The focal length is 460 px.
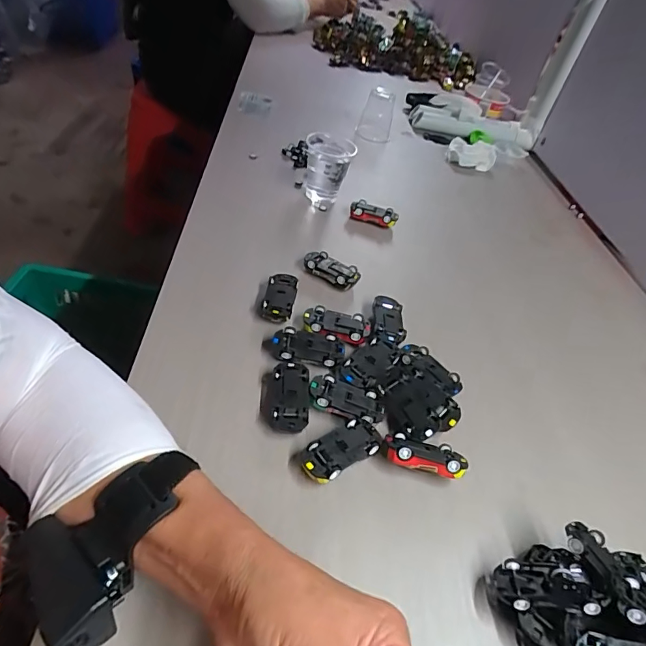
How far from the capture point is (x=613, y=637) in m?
0.27

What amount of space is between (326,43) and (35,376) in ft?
3.55

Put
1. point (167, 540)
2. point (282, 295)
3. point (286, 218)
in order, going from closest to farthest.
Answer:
1. point (167, 540)
2. point (282, 295)
3. point (286, 218)

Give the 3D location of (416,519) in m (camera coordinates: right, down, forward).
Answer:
(0.068, 0.144, 0.332)

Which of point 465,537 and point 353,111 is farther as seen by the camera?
point 353,111

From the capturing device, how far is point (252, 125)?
2.457ft

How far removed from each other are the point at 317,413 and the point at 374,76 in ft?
3.04

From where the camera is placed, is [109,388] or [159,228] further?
[159,228]

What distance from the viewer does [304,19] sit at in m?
1.14

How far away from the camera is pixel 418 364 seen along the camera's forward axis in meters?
0.41

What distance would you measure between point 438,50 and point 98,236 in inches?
51.02

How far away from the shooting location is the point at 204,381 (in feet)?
1.28

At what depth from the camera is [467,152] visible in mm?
781

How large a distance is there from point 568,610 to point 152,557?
24.2cm

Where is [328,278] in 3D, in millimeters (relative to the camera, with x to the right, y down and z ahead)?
(6, -48, 496)

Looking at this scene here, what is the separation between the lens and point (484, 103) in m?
0.89

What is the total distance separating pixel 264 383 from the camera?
38.9cm

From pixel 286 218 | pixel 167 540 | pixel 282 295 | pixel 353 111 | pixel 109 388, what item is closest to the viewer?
pixel 167 540

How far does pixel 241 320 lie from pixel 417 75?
2.925 ft

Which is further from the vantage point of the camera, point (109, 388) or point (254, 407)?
point (254, 407)

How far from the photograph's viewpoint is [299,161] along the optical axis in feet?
2.25

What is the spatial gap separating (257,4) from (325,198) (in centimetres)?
75.7

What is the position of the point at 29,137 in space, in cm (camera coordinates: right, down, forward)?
(-122.1, -77.1, 189.8)
